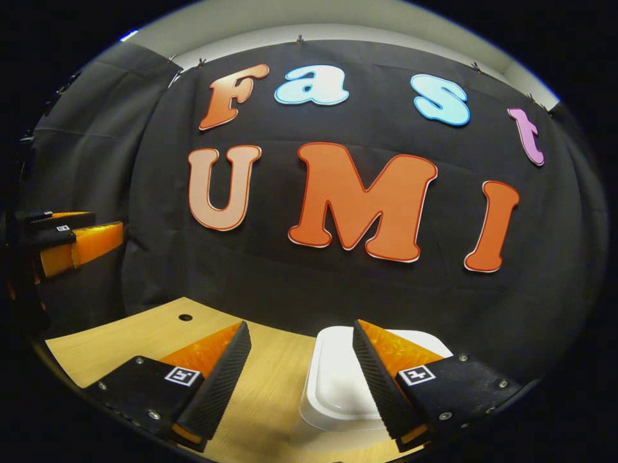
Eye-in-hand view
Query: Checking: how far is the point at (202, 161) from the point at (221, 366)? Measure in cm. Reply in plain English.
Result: The point at (202, 161) and the point at (221, 366) are 65.5 centimetres apart.
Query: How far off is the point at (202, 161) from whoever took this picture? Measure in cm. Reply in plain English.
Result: In camera coordinates, the point at (202, 161) has a depth of 55.9 centimetres.
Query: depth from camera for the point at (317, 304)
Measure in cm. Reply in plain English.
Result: From where the picture was taken, the point at (317, 304) is about 56.9 centimetres away.
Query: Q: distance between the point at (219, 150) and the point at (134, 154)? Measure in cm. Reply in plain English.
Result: The real-world distance between the point at (219, 150) and the point at (134, 154) is approximately 31.8 centimetres.
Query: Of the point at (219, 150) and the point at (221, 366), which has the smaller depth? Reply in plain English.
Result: In the depth comparison of the point at (219, 150) and the point at (221, 366), the closer one is the point at (221, 366).
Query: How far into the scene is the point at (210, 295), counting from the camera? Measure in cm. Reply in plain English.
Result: The camera is separated from the point at (210, 295) by 66.2 centimetres.
